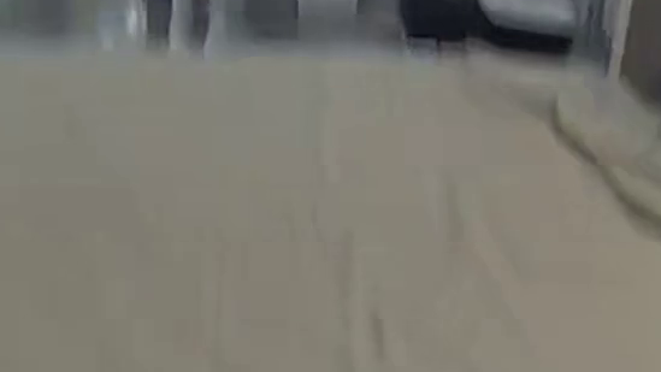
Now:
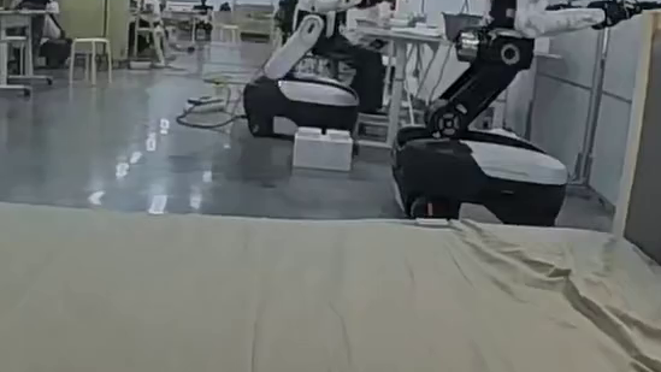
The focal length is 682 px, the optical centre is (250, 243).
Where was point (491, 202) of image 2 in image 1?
[495, 39]
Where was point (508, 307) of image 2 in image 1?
[491, 138]
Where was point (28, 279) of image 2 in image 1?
[10, 121]
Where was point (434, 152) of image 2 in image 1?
out of view
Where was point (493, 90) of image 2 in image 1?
out of view
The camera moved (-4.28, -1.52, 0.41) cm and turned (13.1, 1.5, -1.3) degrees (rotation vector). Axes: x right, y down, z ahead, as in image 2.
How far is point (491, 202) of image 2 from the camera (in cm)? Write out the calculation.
Same point in image 1: (495, 39)
Lens distortion: too large to triangulate
Estimated depth ≈ 250.4 cm
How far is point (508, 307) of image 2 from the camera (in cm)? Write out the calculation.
Same point in image 1: (491, 138)
Lens distortion: too large to triangulate
Estimated depth ≈ 75.4 cm
